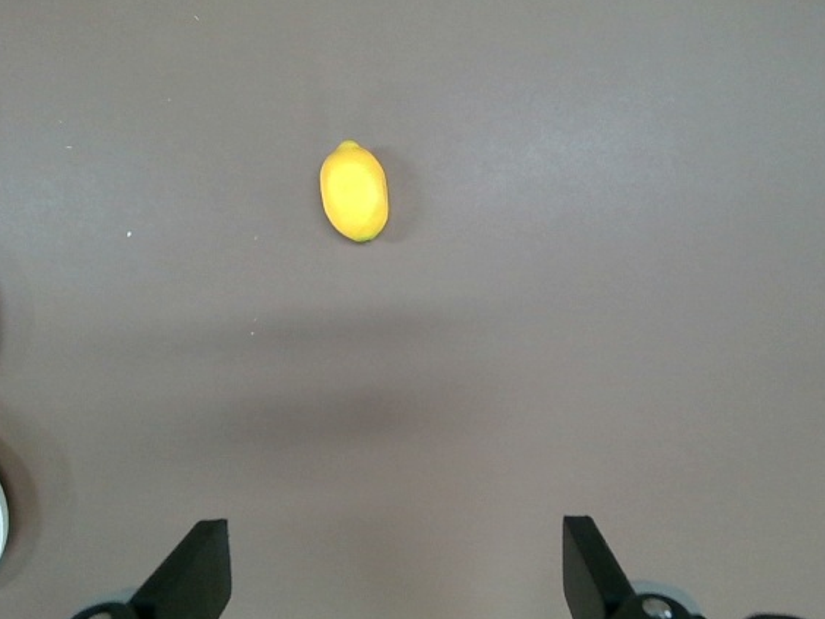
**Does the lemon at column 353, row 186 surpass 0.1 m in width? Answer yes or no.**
No.

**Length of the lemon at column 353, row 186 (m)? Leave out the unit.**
0.090

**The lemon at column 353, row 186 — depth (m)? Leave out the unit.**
0.500

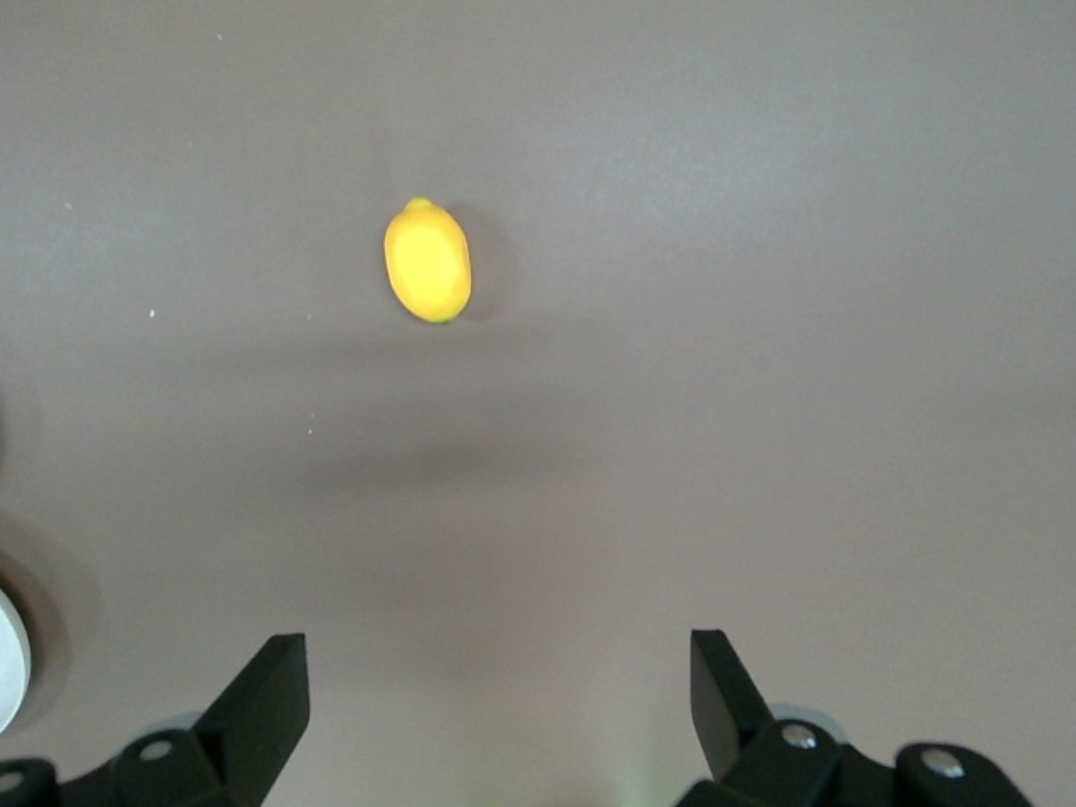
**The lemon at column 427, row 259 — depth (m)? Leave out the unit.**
0.460

